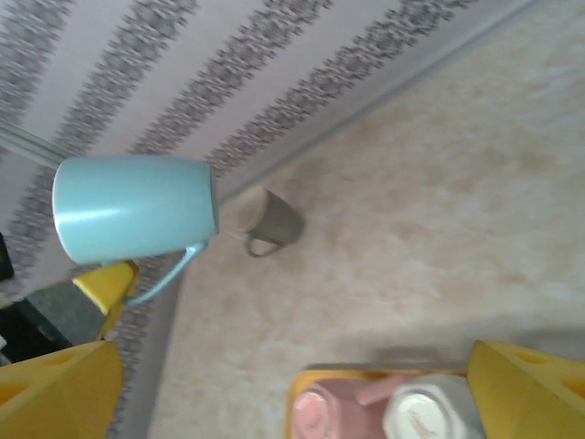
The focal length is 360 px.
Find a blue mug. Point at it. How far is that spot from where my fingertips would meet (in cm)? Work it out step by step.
Where the fingertips would meet: at (295, 359), depth: about 9.3 cm
Blue mug: at (131, 206), depth: about 24.7 cm
Ahead = object depth - fingertip depth = 24.7 - 9.3 = 15.4 cm
Right of the fingertips: about -11.2 cm
Down from the fingertips: about -4.7 cm
Distance = sqrt(ahead^2 + right^2 + down^2) = sqrt(15.4^2 + (-11.2)^2 + (-4.7)^2) = 19.6 cm
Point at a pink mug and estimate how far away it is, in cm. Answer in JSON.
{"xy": [338, 407], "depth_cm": 31.3}
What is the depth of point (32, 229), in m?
0.753
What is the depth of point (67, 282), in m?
0.252
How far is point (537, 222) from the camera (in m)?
0.359
